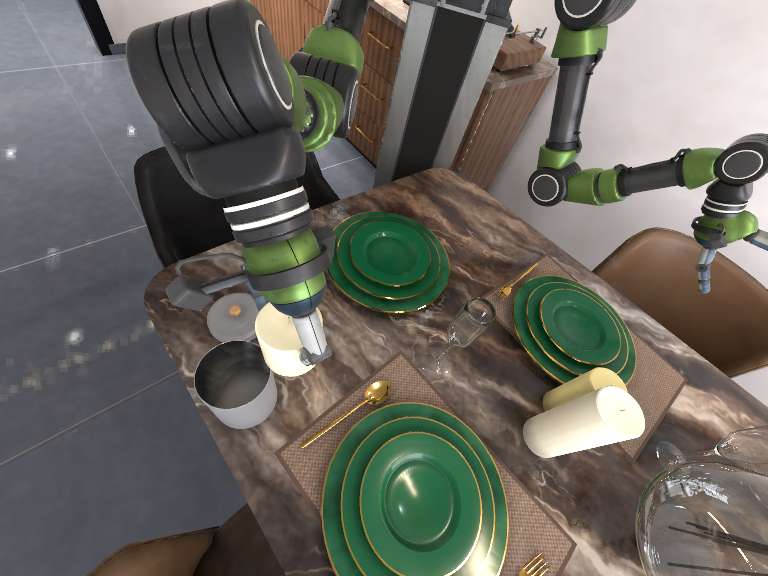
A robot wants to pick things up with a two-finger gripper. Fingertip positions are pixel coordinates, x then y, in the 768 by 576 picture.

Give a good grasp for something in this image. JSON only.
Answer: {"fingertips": [[590, 387], [625, 446]]}

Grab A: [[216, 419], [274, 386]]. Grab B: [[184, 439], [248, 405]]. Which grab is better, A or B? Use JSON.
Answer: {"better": "A", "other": "finger_hits_object"}

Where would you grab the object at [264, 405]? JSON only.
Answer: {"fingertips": [[215, 419], [276, 392]]}

